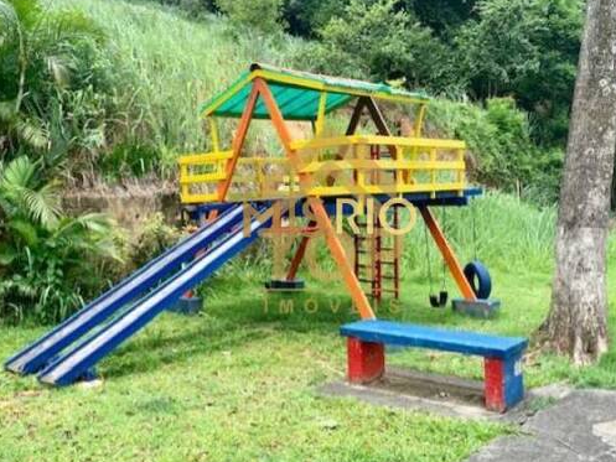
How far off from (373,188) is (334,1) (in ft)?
47.1

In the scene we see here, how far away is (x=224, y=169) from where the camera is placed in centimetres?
704

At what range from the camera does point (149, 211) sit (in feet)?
27.2

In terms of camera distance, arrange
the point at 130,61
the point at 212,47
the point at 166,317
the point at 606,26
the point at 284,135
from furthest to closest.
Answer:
the point at 212,47
the point at 130,61
the point at 166,317
the point at 284,135
the point at 606,26

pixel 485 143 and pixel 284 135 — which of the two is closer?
pixel 284 135

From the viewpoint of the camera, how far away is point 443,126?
556 inches

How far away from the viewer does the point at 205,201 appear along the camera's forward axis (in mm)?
7213

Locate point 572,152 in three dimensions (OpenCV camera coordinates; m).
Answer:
(2.09, -0.62, 5.21)

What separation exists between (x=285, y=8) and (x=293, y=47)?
5.18m

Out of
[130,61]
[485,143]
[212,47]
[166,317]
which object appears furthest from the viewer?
[485,143]

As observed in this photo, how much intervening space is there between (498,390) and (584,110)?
239 cm

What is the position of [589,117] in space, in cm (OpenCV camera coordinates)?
(218, -88, 509)

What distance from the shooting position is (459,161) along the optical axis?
23.2 ft

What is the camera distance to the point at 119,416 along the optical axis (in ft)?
13.7

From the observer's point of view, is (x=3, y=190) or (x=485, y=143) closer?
(x=3, y=190)

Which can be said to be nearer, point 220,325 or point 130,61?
point 220,325

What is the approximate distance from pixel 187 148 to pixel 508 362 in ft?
20.7

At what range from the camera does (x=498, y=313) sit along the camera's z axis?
7.03 meters

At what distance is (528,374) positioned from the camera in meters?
4.81

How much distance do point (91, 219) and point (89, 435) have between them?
133 inches

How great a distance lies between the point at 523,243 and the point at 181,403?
25.2ft

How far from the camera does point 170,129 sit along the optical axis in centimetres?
936

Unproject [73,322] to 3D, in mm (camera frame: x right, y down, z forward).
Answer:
(-1849, 723, 5360)
